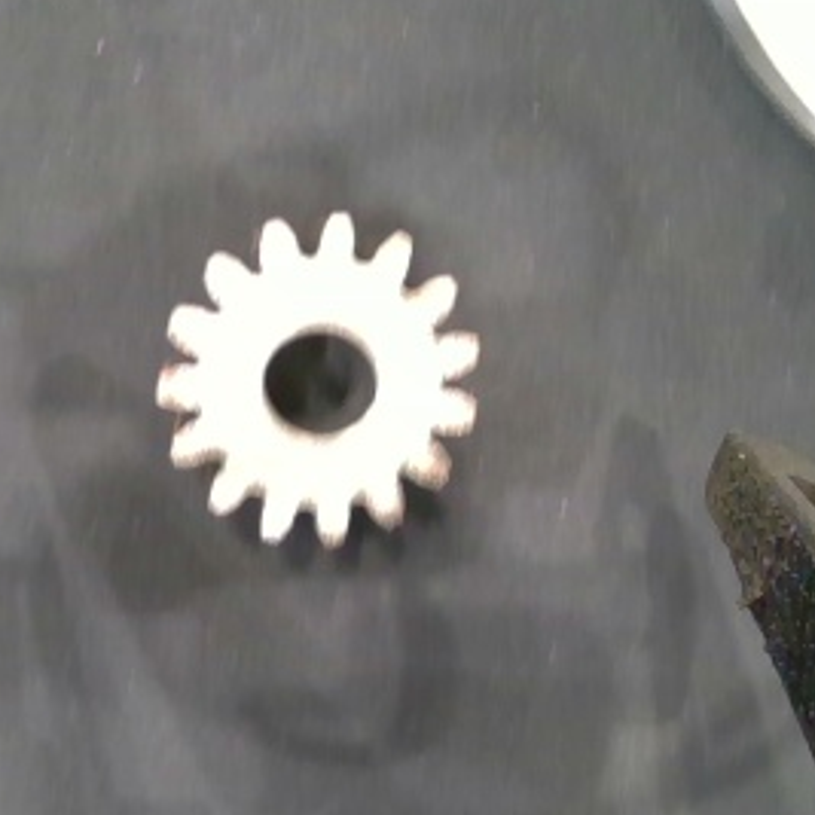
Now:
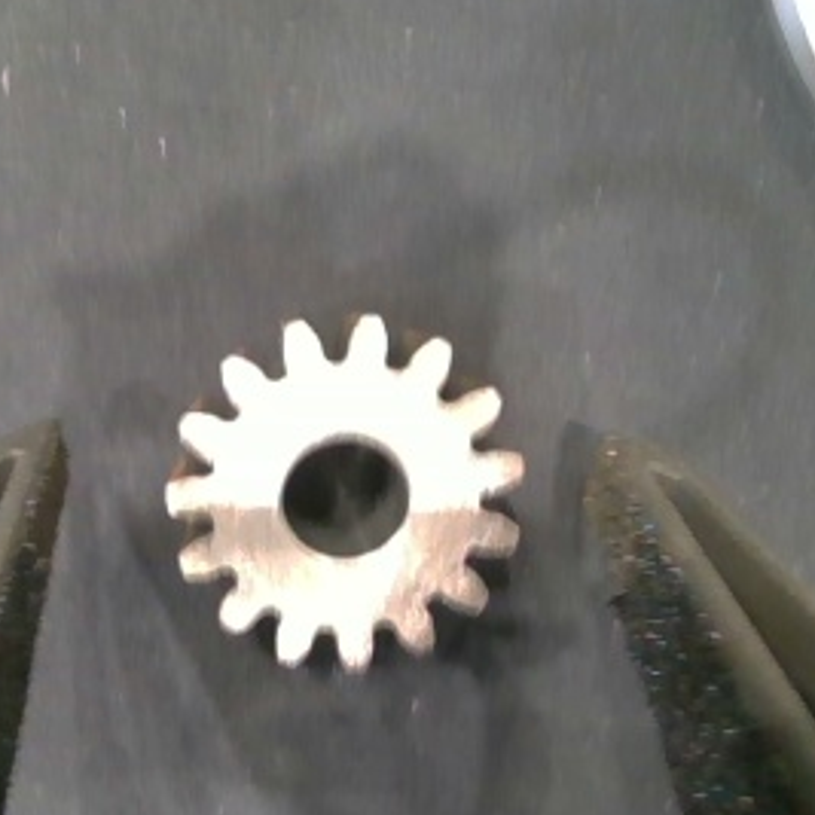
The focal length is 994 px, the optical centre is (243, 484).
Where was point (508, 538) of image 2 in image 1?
[465, 415]
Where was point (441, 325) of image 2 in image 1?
[398, 235]
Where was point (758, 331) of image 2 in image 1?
[681, 235]
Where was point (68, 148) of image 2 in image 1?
[50, 76]
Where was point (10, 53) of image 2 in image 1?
out of view
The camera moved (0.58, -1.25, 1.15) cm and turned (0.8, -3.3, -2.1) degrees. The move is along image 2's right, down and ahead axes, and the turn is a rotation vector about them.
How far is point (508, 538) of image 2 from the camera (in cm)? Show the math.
In image 1: (465, 415)
Lens distortion: small
Without the rotation = (465, 415) rotated by (-0.8, 3.3, 2.1) degrees = (528, 437)
Shift in y = 437 - 538 = -101 px
Pixels from centre = 437 - 484 = -47 px
Depth = (focal length * move down - pixels from centre * move ahead) / shift = (994 * (-1.25) - (-47) * 1.15) / (-101) = (-1242.5 - (-54.05)) / (-101) = -1188.45 / (-101) = 11.8 cm
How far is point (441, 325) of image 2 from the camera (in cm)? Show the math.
In image 1: (398, 235)
Lens distortion: small
Without the rotation = (398, 235) rotated by (-0.8, 3.3, 2.1) degrees = (465, 254)
Shift in y = 254 - 325 = -71 px
Pixels from centre = 254 - 484 = -230 px
Depth = (focal length * move down - pixels from centre * move ahead) / shift = (994 * (-1.25) - (-230) * 1.15) / (-71) = (-1242.5 - (-264.5)) / (-71) = -978 / (-71) = 13.8 cm
